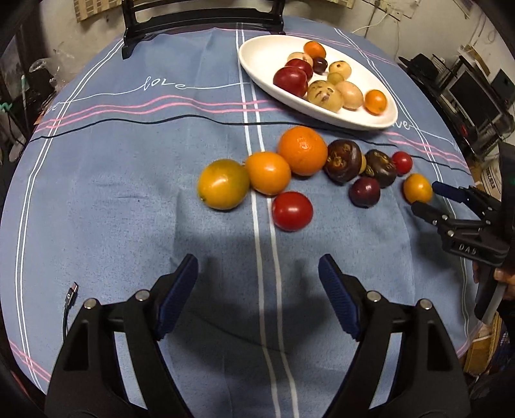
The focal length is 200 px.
> Hit the dark plum from its right side, as seen in the image: would it move toward the picture's middle?
Yes.
> Drag the dark plum horizontally toward the nearest side edge of the frame. Which of its sides is at the front, right or left?
Right.
